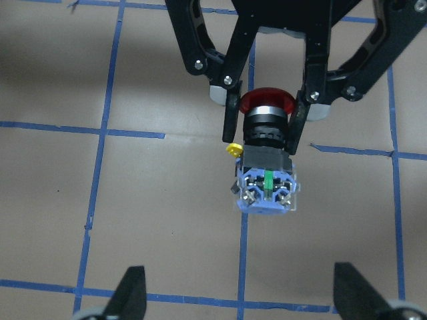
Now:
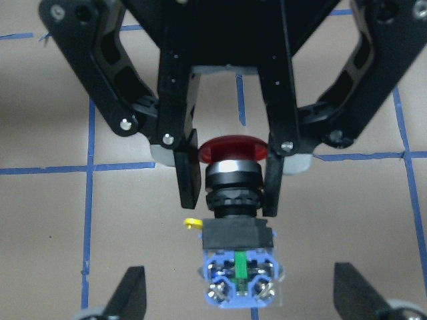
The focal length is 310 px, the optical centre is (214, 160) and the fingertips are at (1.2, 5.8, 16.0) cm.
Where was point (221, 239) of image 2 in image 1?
[256, 160]
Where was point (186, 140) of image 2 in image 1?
[238, 85]
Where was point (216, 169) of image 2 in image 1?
[255, 111]
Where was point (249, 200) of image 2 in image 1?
[278, 137]
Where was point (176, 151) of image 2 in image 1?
[229, 93]
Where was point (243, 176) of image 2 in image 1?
[275, 118]
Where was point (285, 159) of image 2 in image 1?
[311, 106]
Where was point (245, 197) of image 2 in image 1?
[275, 133]
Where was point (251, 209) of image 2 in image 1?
[279, 144]
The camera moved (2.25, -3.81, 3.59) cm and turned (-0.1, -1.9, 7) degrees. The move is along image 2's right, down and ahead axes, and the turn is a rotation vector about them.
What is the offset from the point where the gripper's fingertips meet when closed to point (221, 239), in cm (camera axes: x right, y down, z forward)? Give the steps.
Same point in image 1: (256, 160)
Lens distortion: small
Corrected for the turn = (256, 160) rotated by (0.1, 1.9, -7) degrees = (266, 154)
Shift in y = 154 − 239 = -85 px
Pixels from centre = 154 − 160 = -6 px
Depth = (focal length × move down − pixels from centre × move ahead) / shift = (310 × (-3.81) − (-6) × 3.59) / (-85) = (-1181.1 − (-21.54)) / (-85) = -1159.56 / (-85) = 13.6 cm
Right of the camera = (x − centre x) × depth / focal length = (221 − 214) × 13.6 / 310 = 0.3 cm
Down from the camera = (y − centre y) × depth / focal length = (239 − 160) × 13.6 / 310 = 3.5 cm
From the fingertips = (right, down, depth) − fingertips = (0.3, 3.5, 13.6) − (1.2, 5.8, 16.0) = (-0.9, -2.3, -2.4) cm
If I closed now, would that point be between the fingertips? no
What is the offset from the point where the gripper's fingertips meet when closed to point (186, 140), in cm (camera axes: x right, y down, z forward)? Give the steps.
Same point in image 1: (238, 85)
Lens distortion: small
Corrected for the turn = (238, 85) rotated by (0.1, 1.9, -7) degrees = (239, 81)
Shift in y = 81 − 140 = -59 px
Pixels from centre = 81 − 160 = -79 px
Depth = (focal length × move down − pixels from centre × move ahead) / shift = (310 × (-3.81) − (-79) × 3.59) / (-59) = (-1181.1 − (-283.61)) / (-59) = -897.49 / (-59) = 15.2 cm
Right of the camera = (x − centre x) × depth / focal length = (186 − 214) × 15.2 / 310 = -1.4 cm
Down from the camera = (y − centre y) × depth / focal length = (140 − 160) × 15.2 / 310 = -1.0 cm
From the fingertips = (right, down, depth) − fingertips = (-1.4, -1.0, 15.2) − (1.2, 5.8, 16.0) = (-2.6, -6.8, -0.8) cm
If I closed now, would that point be between the fingertips? no
